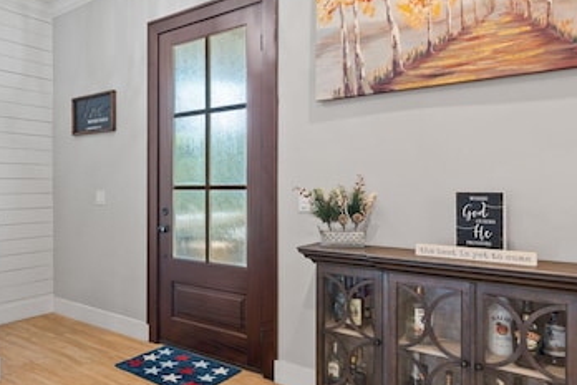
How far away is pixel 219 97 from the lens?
317 centimetres

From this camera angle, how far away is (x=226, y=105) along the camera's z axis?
314 cm

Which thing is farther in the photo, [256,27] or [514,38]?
[256,27]

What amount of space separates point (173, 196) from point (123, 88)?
1.03m

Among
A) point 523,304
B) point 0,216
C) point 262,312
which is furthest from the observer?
point 0,216

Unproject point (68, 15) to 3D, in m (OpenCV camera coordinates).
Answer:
(-2.02, -1.62, 4.03)

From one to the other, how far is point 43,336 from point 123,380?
1.16m

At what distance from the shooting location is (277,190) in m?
2.91

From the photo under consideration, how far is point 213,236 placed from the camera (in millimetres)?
3224

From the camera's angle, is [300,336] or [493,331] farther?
[300,336]

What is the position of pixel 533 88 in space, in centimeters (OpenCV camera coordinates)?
(104, -45, 228)

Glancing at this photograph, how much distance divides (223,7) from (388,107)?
1353mm

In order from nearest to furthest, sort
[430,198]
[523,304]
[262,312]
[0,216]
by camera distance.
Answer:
[523,304]
[430,198]
[262,312]
[0,216]

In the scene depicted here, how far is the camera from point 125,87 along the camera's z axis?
3.63 meters

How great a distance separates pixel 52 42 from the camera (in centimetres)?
416

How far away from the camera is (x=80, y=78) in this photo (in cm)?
392

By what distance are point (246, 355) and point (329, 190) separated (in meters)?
1.23

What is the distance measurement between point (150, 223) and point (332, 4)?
1980 mm

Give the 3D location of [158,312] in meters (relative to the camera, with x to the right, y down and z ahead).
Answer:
(-1.00, 0.91, 3.43)

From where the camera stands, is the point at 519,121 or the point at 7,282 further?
the point at 7,282

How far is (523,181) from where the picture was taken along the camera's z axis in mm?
2299

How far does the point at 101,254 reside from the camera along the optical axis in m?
3.76

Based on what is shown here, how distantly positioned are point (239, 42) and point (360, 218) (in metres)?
1.43
